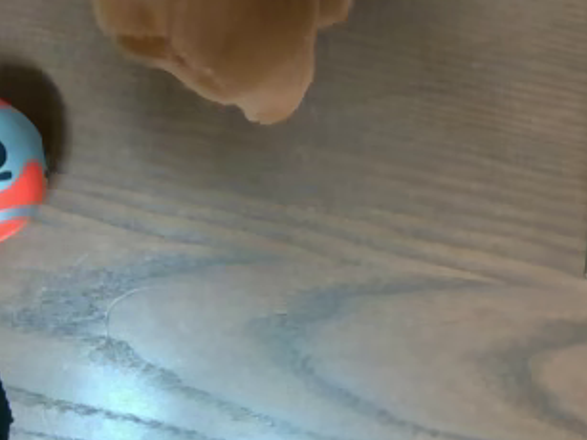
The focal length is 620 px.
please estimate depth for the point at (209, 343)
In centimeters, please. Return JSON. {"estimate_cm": 28.0}
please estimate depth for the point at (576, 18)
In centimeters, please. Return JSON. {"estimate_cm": 29.0}
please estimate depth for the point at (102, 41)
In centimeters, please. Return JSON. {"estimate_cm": 26.2}
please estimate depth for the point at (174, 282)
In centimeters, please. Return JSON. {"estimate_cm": 27.5}
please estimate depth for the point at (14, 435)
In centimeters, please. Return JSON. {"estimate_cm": 27.1}
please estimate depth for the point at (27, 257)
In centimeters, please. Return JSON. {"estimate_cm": 26.6}
